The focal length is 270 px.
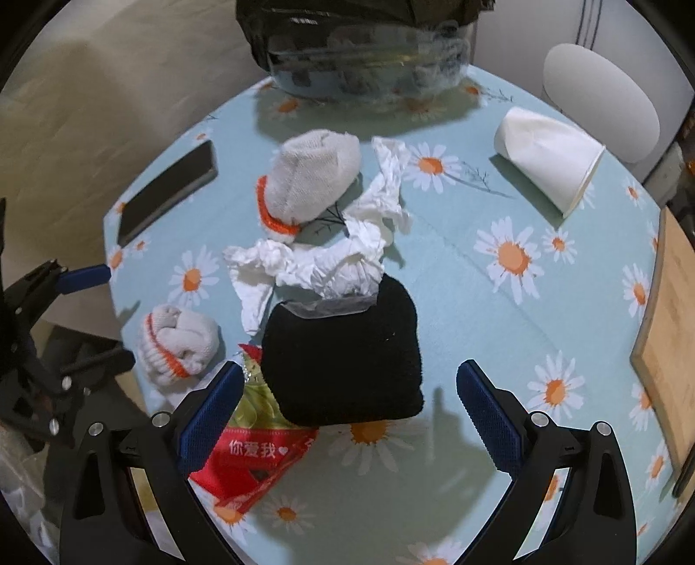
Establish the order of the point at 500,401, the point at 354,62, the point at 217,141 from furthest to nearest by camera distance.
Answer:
the point at 217,141, the point at 354,62, the point at 500,401

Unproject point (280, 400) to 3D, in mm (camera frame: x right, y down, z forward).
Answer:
(-32, 54, 118)

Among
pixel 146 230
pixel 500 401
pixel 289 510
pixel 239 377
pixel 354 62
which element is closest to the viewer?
pixel 500 401

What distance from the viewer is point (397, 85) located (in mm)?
190

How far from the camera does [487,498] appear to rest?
4.63 inches

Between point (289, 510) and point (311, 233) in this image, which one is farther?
point (311, 233)

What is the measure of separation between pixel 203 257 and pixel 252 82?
1.185 feet

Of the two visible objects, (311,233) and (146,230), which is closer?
(311,233)

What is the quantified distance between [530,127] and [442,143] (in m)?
0.09

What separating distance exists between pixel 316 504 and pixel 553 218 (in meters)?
0.29

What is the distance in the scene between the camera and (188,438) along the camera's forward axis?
60mm

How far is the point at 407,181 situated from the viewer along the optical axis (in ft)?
0.67

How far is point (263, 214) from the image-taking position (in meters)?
0.18

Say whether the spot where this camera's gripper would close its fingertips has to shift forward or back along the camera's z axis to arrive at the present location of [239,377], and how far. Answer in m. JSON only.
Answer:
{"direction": "back", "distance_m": 0.024}

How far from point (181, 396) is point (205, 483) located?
7.4 cm

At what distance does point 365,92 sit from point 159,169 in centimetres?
30.2

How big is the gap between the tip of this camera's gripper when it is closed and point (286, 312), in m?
0.04

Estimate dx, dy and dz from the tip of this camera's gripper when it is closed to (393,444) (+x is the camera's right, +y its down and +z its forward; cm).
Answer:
(2.8, 6.0, 1.4)

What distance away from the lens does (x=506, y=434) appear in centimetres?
6.4

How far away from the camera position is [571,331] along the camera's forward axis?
0.14 metres

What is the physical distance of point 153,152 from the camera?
1.043 feet

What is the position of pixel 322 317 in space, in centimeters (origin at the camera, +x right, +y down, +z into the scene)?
(-1.1, 1.3, 12.4)

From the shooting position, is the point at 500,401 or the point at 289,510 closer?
the point at 500,401

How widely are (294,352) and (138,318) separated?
20.3 cm

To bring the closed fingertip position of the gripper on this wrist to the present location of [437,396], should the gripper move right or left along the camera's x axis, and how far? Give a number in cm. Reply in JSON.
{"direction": "right", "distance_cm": 5.5}

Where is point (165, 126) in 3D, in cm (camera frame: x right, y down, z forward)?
(-29.4, -26.5, 30.1)

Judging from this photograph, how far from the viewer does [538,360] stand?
0.470ft
